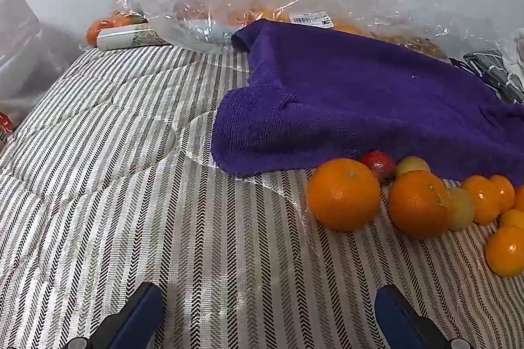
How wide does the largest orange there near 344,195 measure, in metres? 0.039
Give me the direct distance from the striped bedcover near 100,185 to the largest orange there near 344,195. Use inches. 5.5
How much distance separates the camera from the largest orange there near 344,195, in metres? 0.130
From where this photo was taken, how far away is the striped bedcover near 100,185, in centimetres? 14.8
